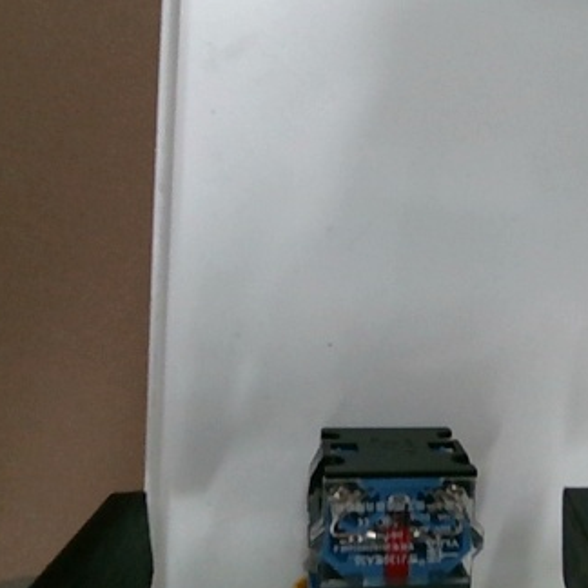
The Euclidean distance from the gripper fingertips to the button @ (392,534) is 0.021 m.
